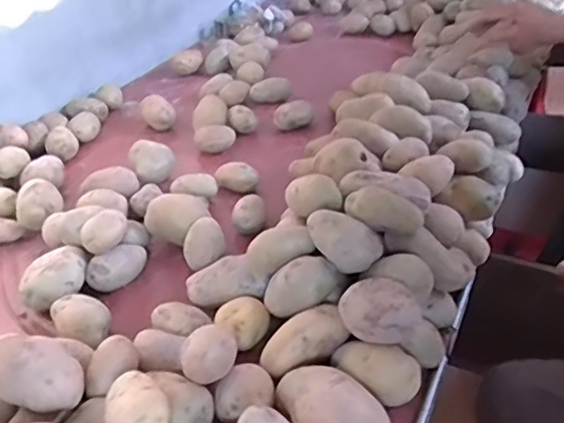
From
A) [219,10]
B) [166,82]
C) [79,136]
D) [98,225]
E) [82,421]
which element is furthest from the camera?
[219,10]

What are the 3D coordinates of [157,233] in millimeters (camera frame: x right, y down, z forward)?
(-160, 28, 762)

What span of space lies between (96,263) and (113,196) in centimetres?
13.1

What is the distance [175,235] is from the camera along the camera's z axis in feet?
2.474

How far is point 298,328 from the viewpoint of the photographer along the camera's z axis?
22.58 inches

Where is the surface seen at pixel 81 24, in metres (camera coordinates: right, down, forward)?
(-0.370, -0.345, 1.085)

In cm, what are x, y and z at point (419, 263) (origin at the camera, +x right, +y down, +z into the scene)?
(13.5, 5.1, 59.7)

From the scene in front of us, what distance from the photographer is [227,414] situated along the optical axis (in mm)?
532

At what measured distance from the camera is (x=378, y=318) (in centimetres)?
54.1

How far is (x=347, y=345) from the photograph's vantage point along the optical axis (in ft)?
1.878

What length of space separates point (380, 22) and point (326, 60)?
0.617ft

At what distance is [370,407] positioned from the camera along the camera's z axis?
516 millimetres

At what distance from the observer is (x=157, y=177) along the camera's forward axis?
34.82 inches

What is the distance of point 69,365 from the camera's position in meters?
0.517

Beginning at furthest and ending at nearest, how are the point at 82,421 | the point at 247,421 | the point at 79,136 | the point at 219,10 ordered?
the point at 219,10
the point at 79,136
the point at 82,421
the point at 247,421

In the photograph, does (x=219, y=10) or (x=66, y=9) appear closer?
(x=66, y=9)

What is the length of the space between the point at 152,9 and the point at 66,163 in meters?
0.438

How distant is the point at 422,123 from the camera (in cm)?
75.7

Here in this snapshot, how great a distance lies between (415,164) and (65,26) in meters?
0.704

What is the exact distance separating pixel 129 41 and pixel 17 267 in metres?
0.623

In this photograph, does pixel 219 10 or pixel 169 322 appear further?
pixel 219 10

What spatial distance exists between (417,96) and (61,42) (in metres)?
0.628

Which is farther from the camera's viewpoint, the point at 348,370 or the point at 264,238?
the point at 264,238
